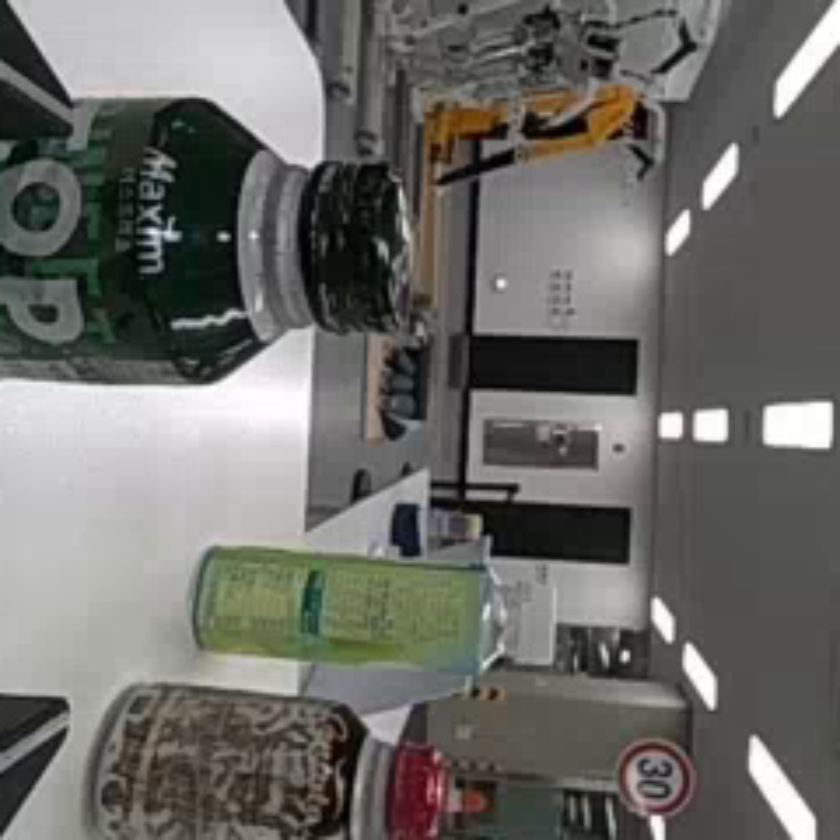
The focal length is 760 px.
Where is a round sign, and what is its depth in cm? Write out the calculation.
Position in the image: (656, 768)
Edge pixels: (617, 778), (694, 778)
Span in pixels = 694 - 617 = 77 px
Real span ~ 45.8 cm
Depth = focal length * real span / span in pixels = 760 * 45.8 / 77 = 452.1 cm
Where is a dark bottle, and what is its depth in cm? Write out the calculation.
Position in the image: (229, 764)
Edge pixels: (96, 763), (442, 763)
Span in pixels = 442 - 96 = 346 px
Real span ~ 13.6 cm
Depth = focal length * real span / span in pixels = 760 * 13.6 / 346 = 29.9 cm
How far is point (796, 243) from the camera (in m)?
5.53
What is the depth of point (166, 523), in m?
0.36
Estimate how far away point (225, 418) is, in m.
0.43
